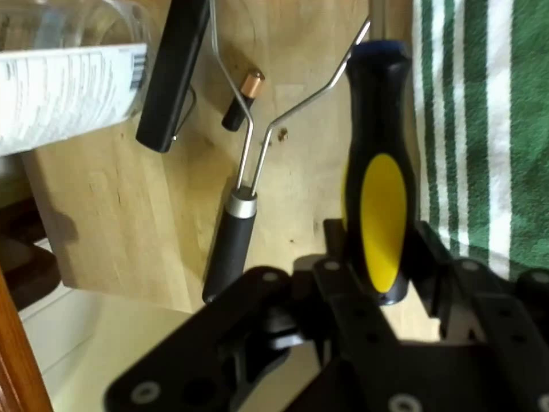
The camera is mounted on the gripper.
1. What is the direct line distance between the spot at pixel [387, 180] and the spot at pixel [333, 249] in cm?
3.3 centimeters
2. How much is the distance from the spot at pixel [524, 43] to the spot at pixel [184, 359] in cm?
23.7 centimeters
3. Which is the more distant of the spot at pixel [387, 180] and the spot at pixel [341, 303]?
the spot at pixel [387, 180]
